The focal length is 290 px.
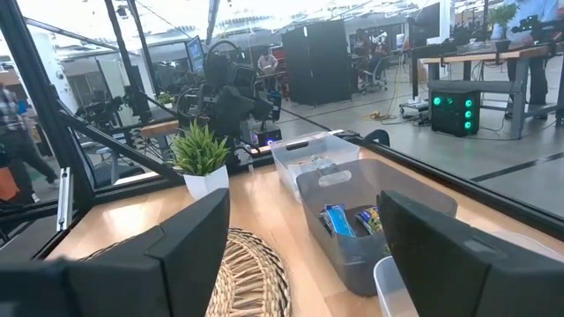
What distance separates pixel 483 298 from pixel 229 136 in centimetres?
68.7

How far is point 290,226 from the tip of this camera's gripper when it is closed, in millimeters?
367

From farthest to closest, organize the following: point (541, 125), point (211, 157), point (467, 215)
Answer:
point (541, 125), point (211, 157), point (467, 215)

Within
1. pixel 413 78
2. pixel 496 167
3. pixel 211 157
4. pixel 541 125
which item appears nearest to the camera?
pixel 211 157

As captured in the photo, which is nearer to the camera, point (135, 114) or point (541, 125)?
point (135, 114)

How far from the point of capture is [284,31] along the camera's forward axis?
4891 mm

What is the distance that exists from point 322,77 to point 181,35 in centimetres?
246.6

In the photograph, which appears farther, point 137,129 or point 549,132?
point 549,132

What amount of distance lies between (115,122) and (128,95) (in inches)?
10.98

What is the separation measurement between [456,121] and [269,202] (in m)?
3.501

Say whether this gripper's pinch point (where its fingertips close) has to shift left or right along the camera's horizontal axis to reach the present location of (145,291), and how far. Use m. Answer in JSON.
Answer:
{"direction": "left", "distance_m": 0.035}

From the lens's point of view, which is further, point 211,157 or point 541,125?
point 541,125

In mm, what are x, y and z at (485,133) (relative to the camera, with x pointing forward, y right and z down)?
(3267, 2366, -287)

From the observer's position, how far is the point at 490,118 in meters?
3.419

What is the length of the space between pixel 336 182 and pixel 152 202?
43.3 centimetres

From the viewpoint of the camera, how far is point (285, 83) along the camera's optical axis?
5149 mm

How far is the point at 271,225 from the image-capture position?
0.477m

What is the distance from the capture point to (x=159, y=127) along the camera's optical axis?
1.840 meters

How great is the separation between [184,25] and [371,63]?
10.507 ft

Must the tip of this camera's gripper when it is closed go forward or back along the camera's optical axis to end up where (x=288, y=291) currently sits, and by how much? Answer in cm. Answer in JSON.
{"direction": "forward", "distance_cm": 21.9}

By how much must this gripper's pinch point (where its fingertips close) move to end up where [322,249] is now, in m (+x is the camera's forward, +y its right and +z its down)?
(0.286, 0.047, 0.108)

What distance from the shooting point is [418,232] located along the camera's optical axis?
8.3 centimetres

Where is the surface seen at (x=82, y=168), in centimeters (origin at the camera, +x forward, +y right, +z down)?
(67.4, -47.3, 2.5)

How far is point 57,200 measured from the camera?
0.713 m

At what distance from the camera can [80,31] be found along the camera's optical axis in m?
3.553

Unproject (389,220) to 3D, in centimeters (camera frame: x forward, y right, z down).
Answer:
(10.0, 3.8, 2.2)

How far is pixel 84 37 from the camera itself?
3.584 meters
